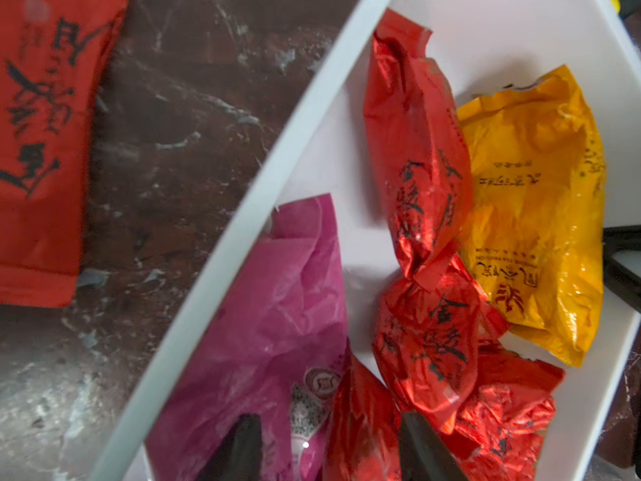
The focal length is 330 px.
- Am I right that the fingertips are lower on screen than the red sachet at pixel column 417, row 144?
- Yes.
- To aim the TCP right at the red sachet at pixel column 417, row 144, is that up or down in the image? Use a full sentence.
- To face the red sachet at pixel column 417, row 144 head-on, the arm should shift in its camera frame up.
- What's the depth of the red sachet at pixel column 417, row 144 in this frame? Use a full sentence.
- The photo places the red sachet at pixel column 417, row 144 at a depth of 12.3cm.
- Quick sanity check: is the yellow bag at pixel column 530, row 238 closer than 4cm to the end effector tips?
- No
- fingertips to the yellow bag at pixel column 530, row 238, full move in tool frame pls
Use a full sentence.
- The fingertips will meet the yellow bag at pixel column 530, row 238 after a gripper-frame move of 8.4cm right, 2.5cm up and 6.2cm forward.
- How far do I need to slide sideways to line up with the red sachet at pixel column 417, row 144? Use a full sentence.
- In the left-right direction, the red sachet at pixel column 417, row 144 is displaced from the claw by 3.3cm right.
